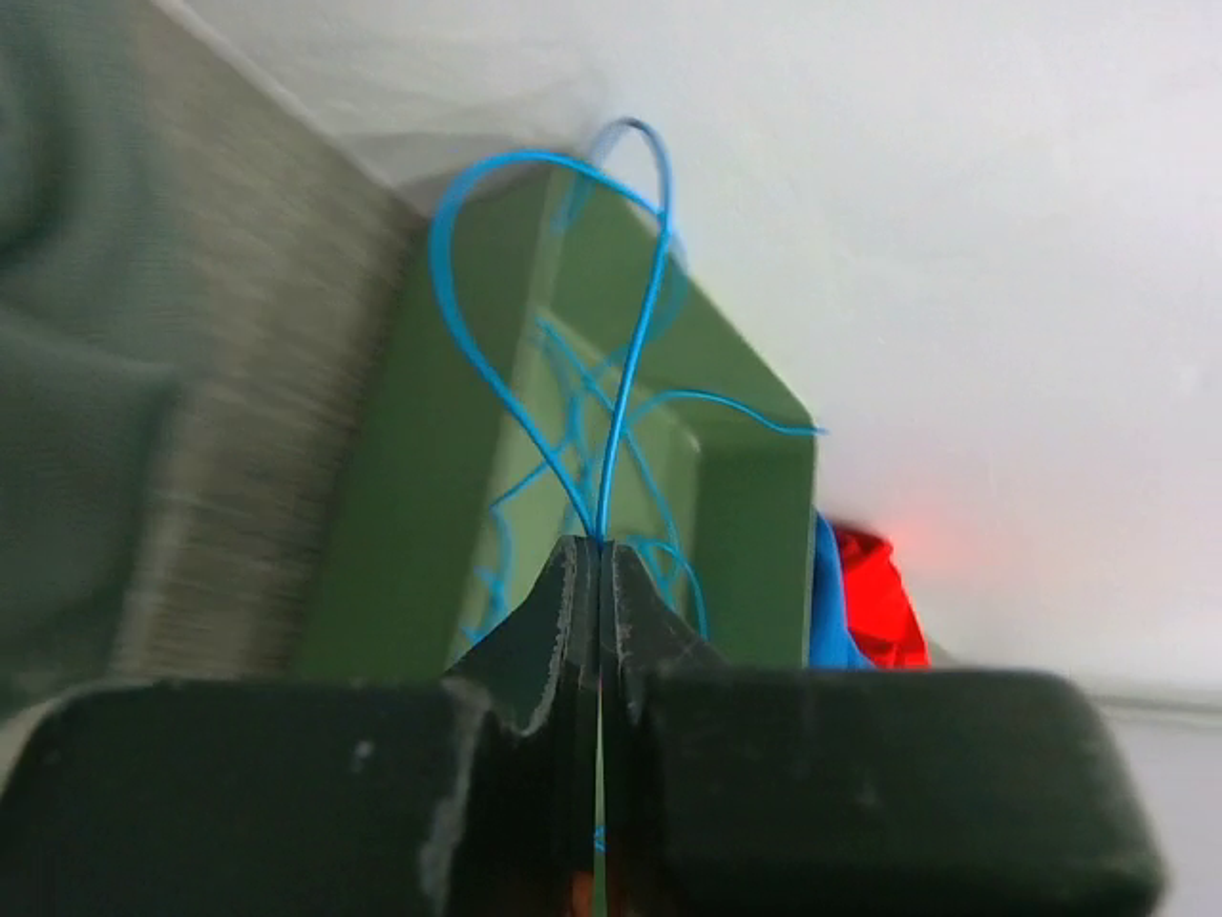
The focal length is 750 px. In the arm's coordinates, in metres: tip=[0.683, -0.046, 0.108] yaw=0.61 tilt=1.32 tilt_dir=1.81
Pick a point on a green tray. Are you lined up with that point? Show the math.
Green tray: pixel (396, 593)
Going straight down, the gripper lands at: (344, 577)
Offset right in the image ≈ -0.010 m, after correcting for the viewing angle (in raw pixels, the point is right of the landing spot)
Offset up in the image ≈ -0.006 m
Image right, in the arm's axes = (cos(yaw), sin(yaw)) = (cos(0.61), sin(0.61)) = (0.820, 0.573)
Image up, in the arm's axes = (-sin(yaw), cos(yaw)) = (-0.573, 0.820)
Move = offset right × image right + offset up × image up = -0.010 × (0.820, 0.573) + (-0.006) × (-0.573, 0.820) = (-0.005, -0.011) m
New position = tip + move = (0.683, -0.046) + (-0.005, -0.011) = (0.678, -0.057) m
Distance to move = √((-0.005)² + (-0.011)²) = 0.012 m
Lined up (within 0.02 m)? 0.012 < 0.02, so yes
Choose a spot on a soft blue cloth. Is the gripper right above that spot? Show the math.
Soft blue cloth: pixel (829, 650)
Going straight down, the gripper lands at: (344, 577)
Offset right in the image ≈ 0.197 m
Offset up in the image ≈ -0.019 m
Image right, in the arm's axes = (cos(yaw), sin(yaw)) = (cos(0.61), sin(0.61)) = (0.820, 0.573)
Image up, in the arm's axes = (-sin(yaw), cos(yaw)) = (-0.573, 0.820)
Move = offset right × image right + offset up × image up = 0.197 × (0.820, 0.573) + (-0.019) × (-0.573, 0.820) = (0.172, 0.097) m
New position = tip + move = (0.683, -0.046) + (0.172, 0.097) = (0.855, 0.051) m
Distance to move = √(0.172² + 0.097²) = 0.197 m
Lined up (within 0.02 m)? 0.197 ≥ 0.02, so no
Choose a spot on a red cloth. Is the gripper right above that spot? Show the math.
Red cloth: pixel (884, 625)
Going straight down, the gripper lands at: (344, 577)
Offset right in the image ≈ 0.324 m
Offset up in the image ≈ -0.006 m
Image right, in the arm's axes = (cos(yaw), sin(yaw)) = (cos(0.61), sin(0.61)) = (0.820, 0.573)
Image up, in the arm's axes = (-sin(yaw), cos(yaw)) = (-0.573, 0.820)
Move = offset right × image right + offset up × image up = 0.324 × (0.820, 0.573) + (-0.006) × (-0.573, 0.820) = (0.269, 0.181) m
New position = tip + move = (0.683, -0.046) + (0.269, 0.181) = (0.952, 0.135) m
Distance to move = √(0.269² + 0.181²) = 0.324 m
Lined up (within 0.02 m)? 0.324 ≥ 0.02, so no
